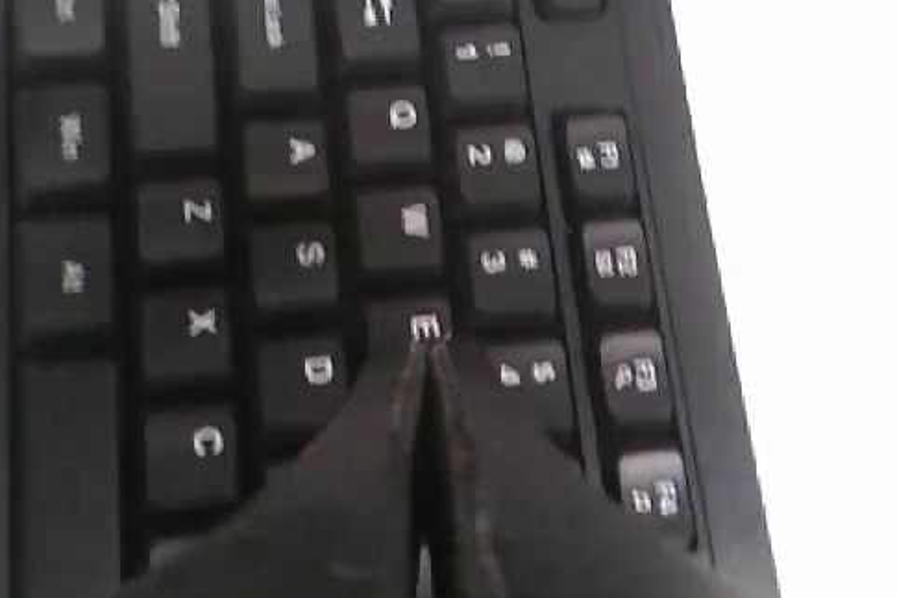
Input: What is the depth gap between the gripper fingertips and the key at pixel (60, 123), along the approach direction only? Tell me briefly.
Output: To be level with the key at pixel (60, 123), the gripper must still advance 54 mm.
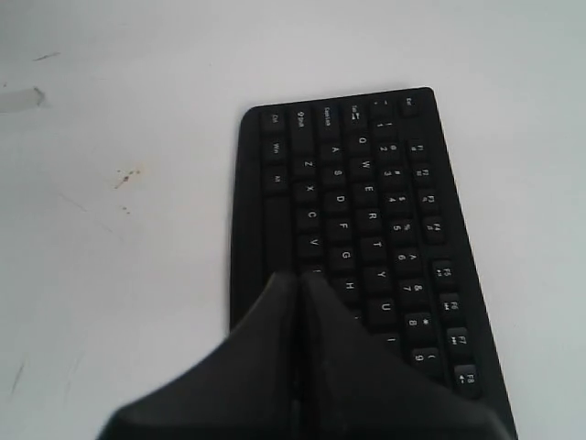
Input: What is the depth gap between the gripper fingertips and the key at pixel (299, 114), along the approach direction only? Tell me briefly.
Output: To be level with the key at pixel (299, 114), the gripper must still advance 216 mm.
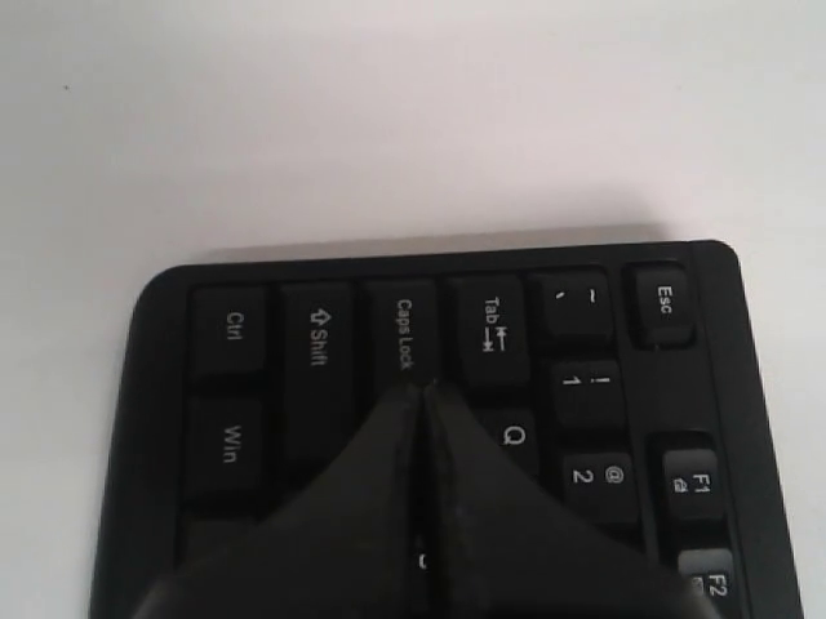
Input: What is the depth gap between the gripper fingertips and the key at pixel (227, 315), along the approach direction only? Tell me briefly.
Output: To be level with the key at pixel (227, 315), the gripper must still advance 27 mm.
